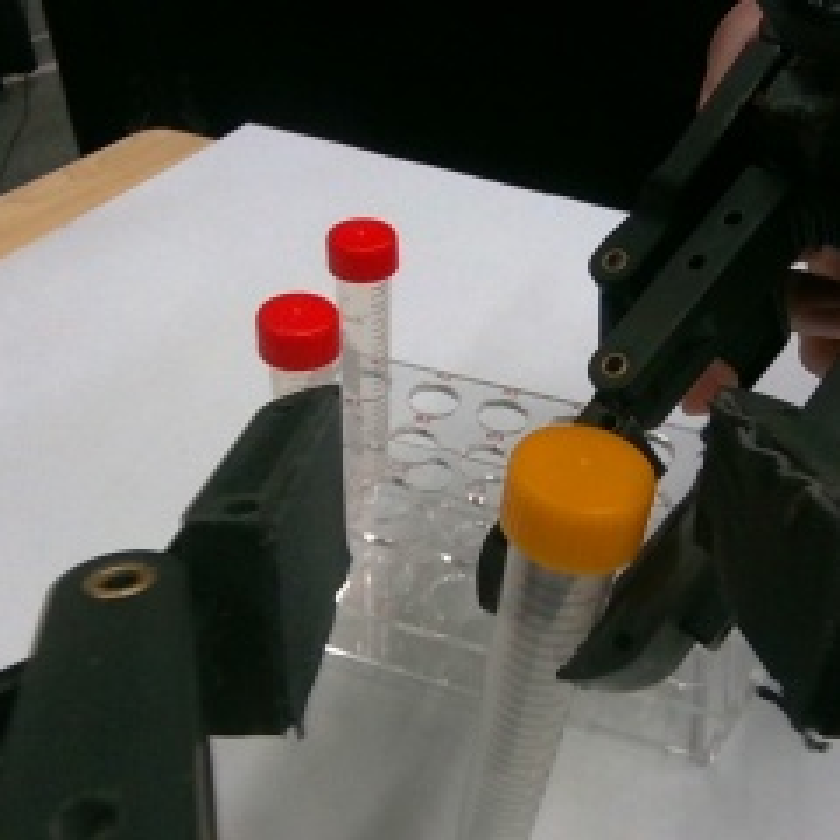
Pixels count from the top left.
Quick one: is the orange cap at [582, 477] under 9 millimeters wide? no
